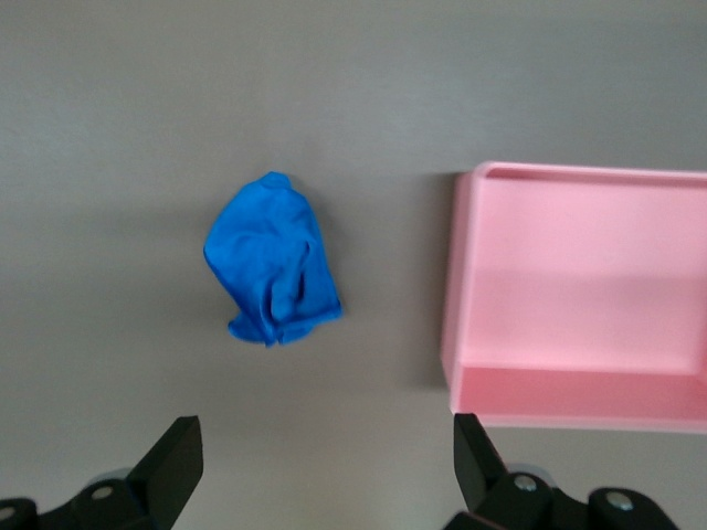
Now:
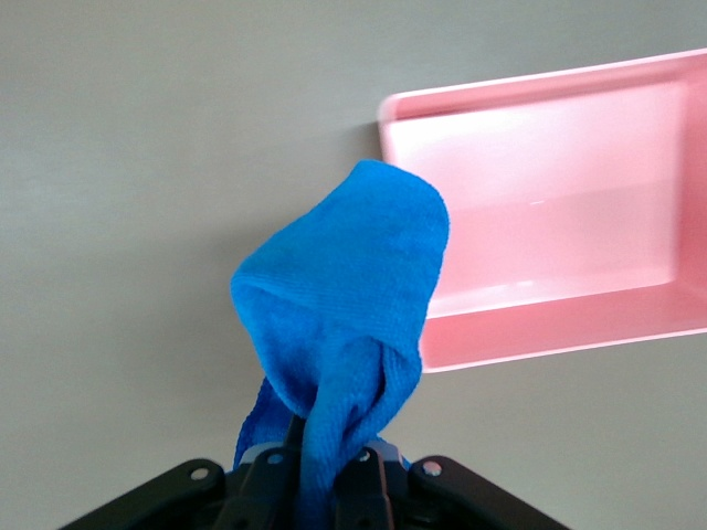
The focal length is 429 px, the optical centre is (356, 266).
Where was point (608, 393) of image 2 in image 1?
[615, 467]
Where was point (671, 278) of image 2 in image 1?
[695, 370]
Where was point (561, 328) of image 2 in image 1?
[590, 400]
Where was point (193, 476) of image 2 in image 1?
on the gripper
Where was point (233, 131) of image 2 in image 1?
[317, 160]
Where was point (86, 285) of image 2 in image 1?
[144, 276]
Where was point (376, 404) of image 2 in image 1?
moved
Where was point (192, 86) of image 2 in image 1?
[289, 111]
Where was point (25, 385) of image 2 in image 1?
[63, 360]
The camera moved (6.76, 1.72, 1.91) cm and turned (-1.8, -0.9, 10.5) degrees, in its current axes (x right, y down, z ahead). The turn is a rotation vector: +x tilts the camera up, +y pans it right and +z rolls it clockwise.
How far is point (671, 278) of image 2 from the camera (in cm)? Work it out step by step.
Same point in image 1: (695, 370)
Lens distortion: small
Without the rotation = (695, 370) rotated by (1.8, 0.9, -10.5) degrees = (717, 293)
Parallax in x = 717 - 671 = 46 px
Pixels from centre = 717 - 356 = 361 px
Depth = (focal length × move right - pixels from centre × move ahead) / parallax = (429 × 6.76 - 361 × 1.91) / 46 = (2900.04 - 689.51) / 46 = 2210.53 / 46 = 48.1 cm
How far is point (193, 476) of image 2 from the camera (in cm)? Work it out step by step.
Same point in image 1: it moves with the camera, so can't triangulate
Depth by eye ≈ 10.7 cm
